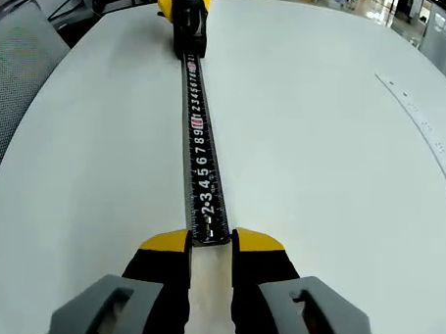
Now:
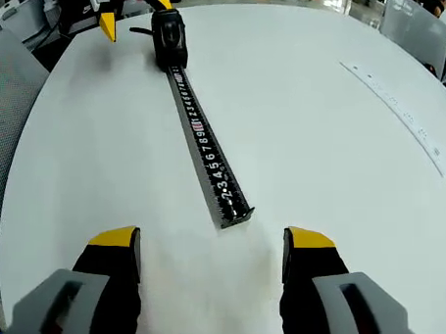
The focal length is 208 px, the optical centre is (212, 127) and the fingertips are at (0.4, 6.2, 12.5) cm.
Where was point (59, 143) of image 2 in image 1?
[60, 122]
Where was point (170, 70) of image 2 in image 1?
[184, 57]
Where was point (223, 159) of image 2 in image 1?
[215, 166]
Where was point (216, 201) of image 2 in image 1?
[193, 214]
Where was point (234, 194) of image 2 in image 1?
[217, 211]
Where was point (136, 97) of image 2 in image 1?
[145, 84]
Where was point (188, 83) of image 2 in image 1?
[201, 74]
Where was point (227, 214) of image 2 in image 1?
[202, 233]
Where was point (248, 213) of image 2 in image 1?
[226, 237]
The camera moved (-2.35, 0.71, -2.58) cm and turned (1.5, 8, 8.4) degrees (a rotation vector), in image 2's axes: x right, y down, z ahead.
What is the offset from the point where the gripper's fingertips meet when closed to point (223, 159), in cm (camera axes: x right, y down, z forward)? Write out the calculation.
In image 1: (215, 166)
Lens distortion: small
Corrected for the turn = (215, 166) rotated by (-1.5, -8, -8.4) degrees = (192, 173)
Shift in x = 192 - 223 = -31 px
Pixels from centre = 192 - 212 = -20 px
Depth = (focal length * move right - pixels from centre * move ahead) / shift = (208 * (-2.35) - (-20) * (-2.58)) / (-31) = (-488.8 - 51.6) / (-31) = -540.4 / (-31) = 17.4 cm
Right of the camera = (x - centre x) * depth / focal length = (223 - 212) * 17.4 / 208 = 0.9 cm
Down from the camera = (y - centre y) * depth / focal length = (159 - 127) * 17.4 / 208 = 2.7 cm
From the fingertips = (right, down, depth) - fingertips = (0.9, 2.7, 17.4) - (0.4, 6.2, 12.5) = (0.5, -3.5, 4.9) cm
Would the fingertips close on that exact spot? no
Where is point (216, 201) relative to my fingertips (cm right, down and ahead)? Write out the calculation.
In image 1: (193, 214)
Lens distortion: small
Corrected for the turn = (193, 214) rotated by (-1.5, -8, -8.4) degrees = (177, 226)
Shift in x = 177 - 216 = -39 px
Pixels from centre = 177 - 212 = -35 px
Depth = (focal length * move right - pixels from centre * move ahead) / shift = (208 * (-2.35) - (-35) * (-2.58)) / (-39) = (-488.8 - 90.3) / (-39) = -579.1 / (-39) = 14.8 cm
Right of the camera ~ 0.3 cm
Down from the camera ~ 5.5 cm
From the fingertips = (right, down, depth) - fingertips = (0.3, 5.5, 14.8) - (0.4, 6.2, 12.5) = (-0.1, -0.7, 2.3) cm
Would the fingertips close on that exact spot? no
